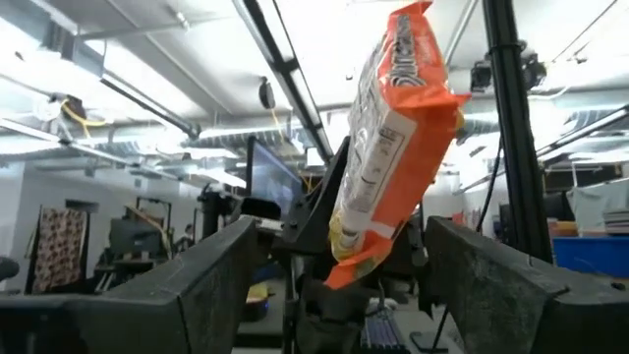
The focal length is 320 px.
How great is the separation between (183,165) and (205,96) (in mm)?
1686

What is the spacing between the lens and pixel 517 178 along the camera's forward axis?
469 millimetres

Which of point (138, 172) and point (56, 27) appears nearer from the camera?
point (56, 27)

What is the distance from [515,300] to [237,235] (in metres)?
0.070

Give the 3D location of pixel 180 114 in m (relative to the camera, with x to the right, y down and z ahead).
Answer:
(-1.898, -0.907, 4.402)

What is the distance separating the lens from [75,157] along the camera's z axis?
5079 millimetres

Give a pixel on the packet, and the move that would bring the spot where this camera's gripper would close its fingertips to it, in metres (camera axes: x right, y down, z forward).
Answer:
(394, 147), offset (0.018, -0.031, 0.007)

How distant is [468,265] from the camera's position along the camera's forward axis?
0.085 m

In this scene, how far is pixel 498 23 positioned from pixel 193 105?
422.2cm

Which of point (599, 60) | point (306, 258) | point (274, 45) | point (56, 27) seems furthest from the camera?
point (599, 60)

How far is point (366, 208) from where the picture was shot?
136 mm

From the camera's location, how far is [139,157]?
5.101 metres

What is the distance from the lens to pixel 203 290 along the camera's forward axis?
2.66 inches

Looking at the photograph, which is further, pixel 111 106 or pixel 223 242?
pixel 111 106

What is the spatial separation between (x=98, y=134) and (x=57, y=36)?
2127mm

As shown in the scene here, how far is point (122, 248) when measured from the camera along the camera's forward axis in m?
3.802

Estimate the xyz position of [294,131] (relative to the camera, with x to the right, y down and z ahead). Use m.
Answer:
(-0.318, -0.682, 4.475)

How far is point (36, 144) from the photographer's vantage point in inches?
166.58
